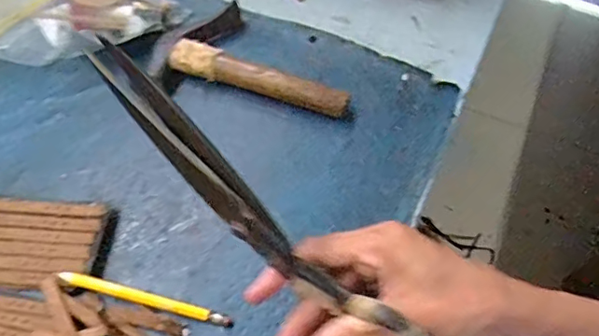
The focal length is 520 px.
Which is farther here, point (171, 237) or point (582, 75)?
point (582, 75)

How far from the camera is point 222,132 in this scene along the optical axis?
0.438 metres

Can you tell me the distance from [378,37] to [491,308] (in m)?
0.296

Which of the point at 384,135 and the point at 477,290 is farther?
the point at 384,135

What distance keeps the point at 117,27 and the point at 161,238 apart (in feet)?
0.626

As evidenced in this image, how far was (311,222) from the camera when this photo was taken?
0.405m

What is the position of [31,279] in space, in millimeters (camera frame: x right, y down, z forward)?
(-186, 78, 374)

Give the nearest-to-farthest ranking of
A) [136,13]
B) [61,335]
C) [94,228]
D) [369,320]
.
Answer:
[369,320] → [61,335] → [94,228] → [136,13]

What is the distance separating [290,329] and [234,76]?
232 millimetres

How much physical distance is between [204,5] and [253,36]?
5.7cm

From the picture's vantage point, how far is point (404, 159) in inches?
16.42

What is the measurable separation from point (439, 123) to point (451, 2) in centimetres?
13.9

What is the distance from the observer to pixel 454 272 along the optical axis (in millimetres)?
273

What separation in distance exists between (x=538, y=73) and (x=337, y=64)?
1110 mm

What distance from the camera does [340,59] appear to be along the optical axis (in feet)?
1.503

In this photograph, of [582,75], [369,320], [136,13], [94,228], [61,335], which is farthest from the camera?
[582,75]

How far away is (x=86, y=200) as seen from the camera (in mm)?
418

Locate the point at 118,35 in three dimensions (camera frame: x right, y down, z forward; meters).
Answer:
(-0.155, -0.114, 0.462)

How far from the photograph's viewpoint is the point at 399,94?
1.461ft

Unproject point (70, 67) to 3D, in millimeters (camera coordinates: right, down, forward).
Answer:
(-196, -86, 465)

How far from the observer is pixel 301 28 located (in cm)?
47.8

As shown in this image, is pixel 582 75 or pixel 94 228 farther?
pixel 582 75

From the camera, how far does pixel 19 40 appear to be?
0.471 m
